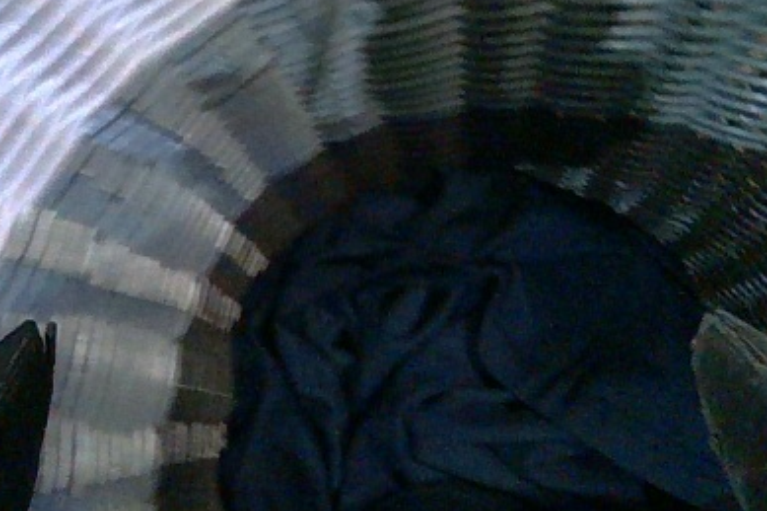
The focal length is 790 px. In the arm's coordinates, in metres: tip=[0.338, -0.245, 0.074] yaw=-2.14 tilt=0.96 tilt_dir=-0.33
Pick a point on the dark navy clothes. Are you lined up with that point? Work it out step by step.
Dark navy clothes: at (484, 409)
Where the gripper would land if lowered straight down: (502, 446)
Gap right in the picture ≈ -0.007 m
Gap up in the picture ≈ 0.016 m
Picture right, in the arm's axes = (cos(yaw), sin(yaw)) = (cos(-2.14), sin(-2.14)) = (-0.539, -0.842)
Picture up, in the arm's axes = (-sin(yaw), cos(yaw)) = (0.842, -0.539)
Move = gap right * picture right + gap up * picture up = -0.007 * (-0.539, -0.842) + 0.016 * (0.842, -0.539) = (0.017, -0.003) m
Goal = tip + move = (0.338, -0.245) + (0.017, -0.003) = (0.355, -0.248) m
Distance to move = sqrt(0.017^2 + (-0.003)^2) = 0.017 m
Lined up (within 0.02 m)? 0.017 < 0.02, so yes
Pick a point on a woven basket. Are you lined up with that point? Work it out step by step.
Woven basket: at (12, 72)
Where the gripper would land if lowered straight down: (502, 446)
Gap right in the picture ≈ -0.106 m
Gap up in the picture ≈ 0.084 m
Picture right, in the arm's axes = (cos(yaw), sin(yaw)) = (cos(-2.14), sin(-2.14)) = (-0.539, -0.842)
Picture up, in the arm's axes = (-sin(yaw), cos(yaw)) = (0.842, -0.539)
Move = gap right * picture right + gap up * picture up = -0.106 * (-0.539, -0.842) + 0.084 * (0.842, -0.539) = (0.128, 0.044) m
Goal = tip + move = (0.338, -0.245) + (0.128, 0.044) = (0.466, -0.201) m
Distance to move = sqrt(0.128^2 + 0.044^2) = 0.135 m
Lined up (within 0.02 m)? 0.135 >= 0.02, so no
